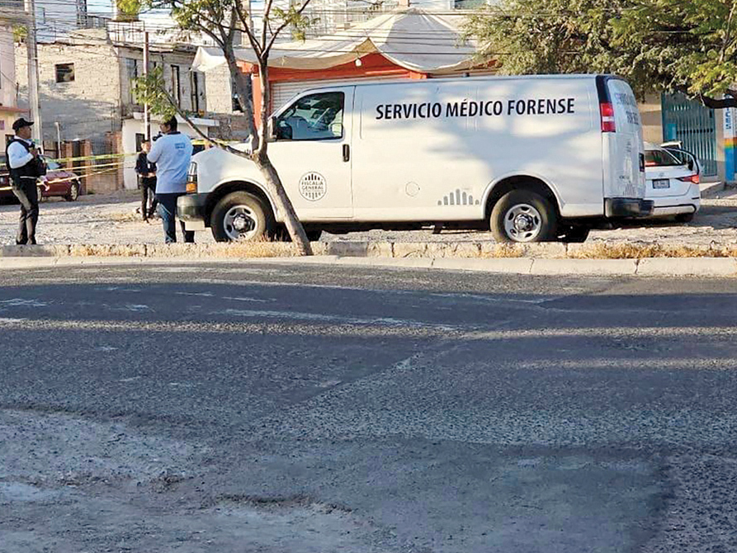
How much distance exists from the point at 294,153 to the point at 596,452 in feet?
37.0

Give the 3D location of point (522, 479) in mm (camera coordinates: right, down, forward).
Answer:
(603, 800, 5111)

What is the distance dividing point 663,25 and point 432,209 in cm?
887

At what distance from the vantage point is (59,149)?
168ft

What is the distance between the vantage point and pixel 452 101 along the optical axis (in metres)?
15.7

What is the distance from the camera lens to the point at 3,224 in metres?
26.3

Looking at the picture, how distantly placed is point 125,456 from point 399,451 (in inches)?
48.3

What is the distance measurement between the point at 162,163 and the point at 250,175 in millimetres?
1198

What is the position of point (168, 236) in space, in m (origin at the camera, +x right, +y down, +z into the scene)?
(-2.60, -0.52, 17.02)

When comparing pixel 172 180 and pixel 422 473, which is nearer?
pixel 422 473

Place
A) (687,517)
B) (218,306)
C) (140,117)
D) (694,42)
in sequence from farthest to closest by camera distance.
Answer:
1. (140,117)
2. (694,42)
3. (218,306)
4. (687,517)

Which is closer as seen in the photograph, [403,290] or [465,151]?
[403,290]

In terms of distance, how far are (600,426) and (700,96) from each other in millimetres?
21015

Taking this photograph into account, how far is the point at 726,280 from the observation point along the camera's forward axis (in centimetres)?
1225

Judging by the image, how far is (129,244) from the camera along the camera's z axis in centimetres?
1656

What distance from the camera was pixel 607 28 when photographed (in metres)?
25.3

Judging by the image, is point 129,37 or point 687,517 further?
point 129,37

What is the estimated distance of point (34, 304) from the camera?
34.3 feet

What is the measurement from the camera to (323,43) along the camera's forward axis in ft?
108

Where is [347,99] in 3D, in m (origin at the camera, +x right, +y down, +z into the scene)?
(-0.26, -2.18, 16.04)

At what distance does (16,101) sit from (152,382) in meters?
46.9

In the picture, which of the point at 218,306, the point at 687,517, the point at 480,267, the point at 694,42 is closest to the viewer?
the point at 687,517

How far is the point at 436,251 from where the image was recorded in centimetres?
1473
